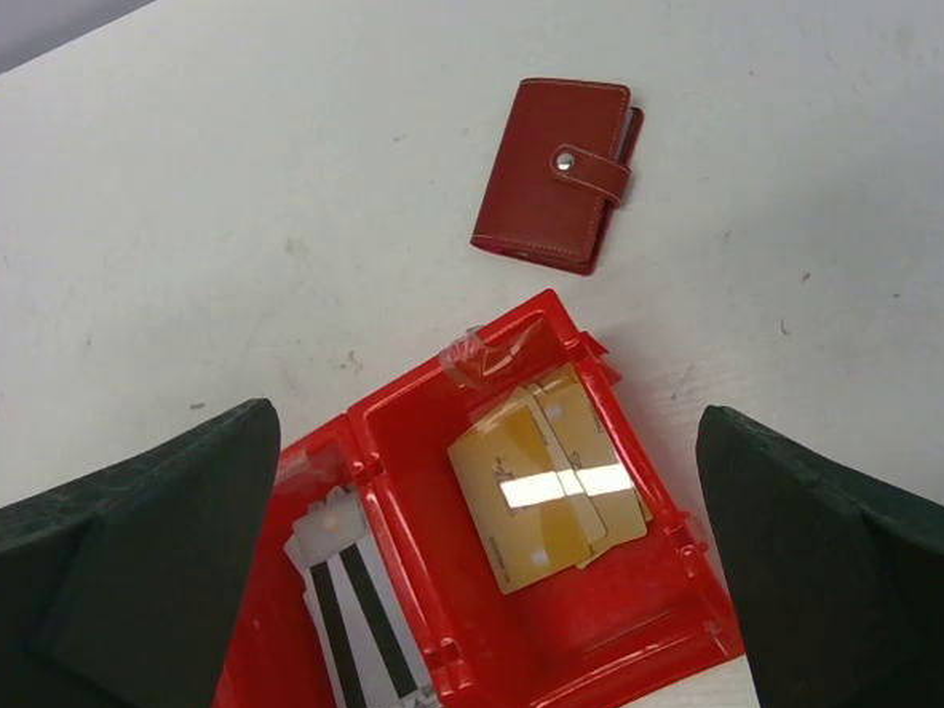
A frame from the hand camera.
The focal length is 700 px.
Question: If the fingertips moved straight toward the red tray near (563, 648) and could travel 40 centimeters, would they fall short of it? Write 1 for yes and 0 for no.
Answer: 0

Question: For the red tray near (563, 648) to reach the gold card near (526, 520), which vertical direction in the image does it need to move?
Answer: Up.

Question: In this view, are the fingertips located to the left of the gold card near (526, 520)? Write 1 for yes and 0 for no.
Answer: 1

